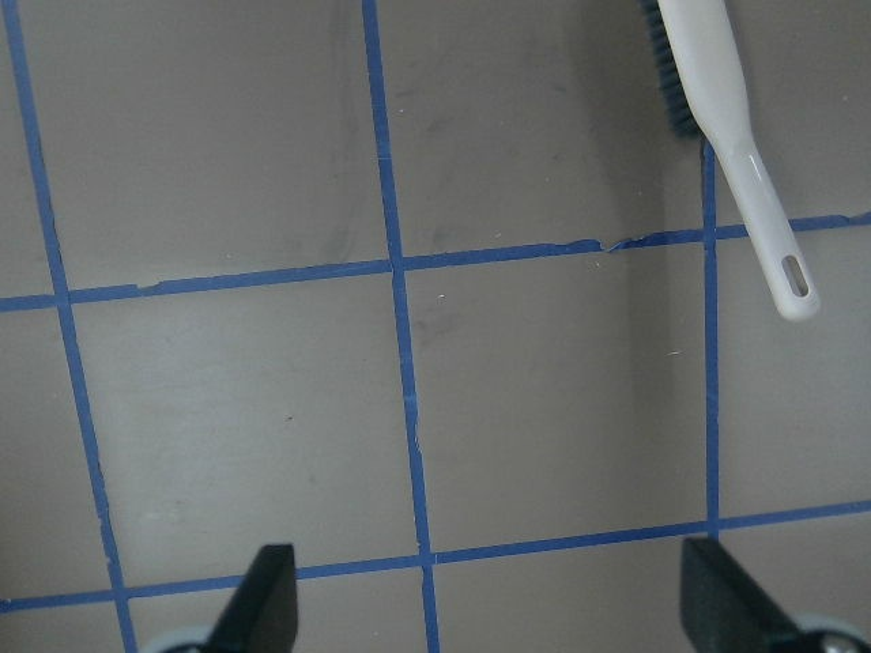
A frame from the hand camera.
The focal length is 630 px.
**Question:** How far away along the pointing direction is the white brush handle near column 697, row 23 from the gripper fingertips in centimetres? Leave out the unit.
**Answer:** 26.1

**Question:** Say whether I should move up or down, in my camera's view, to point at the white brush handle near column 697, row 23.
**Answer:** up

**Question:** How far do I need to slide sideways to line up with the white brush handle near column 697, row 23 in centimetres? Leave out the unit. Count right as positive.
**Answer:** 15.2

